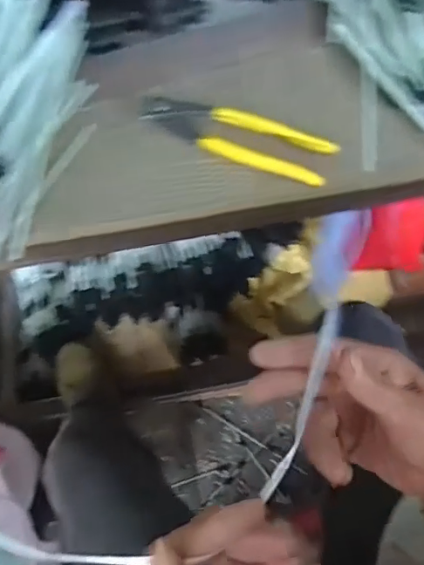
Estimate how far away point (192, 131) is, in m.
0.424
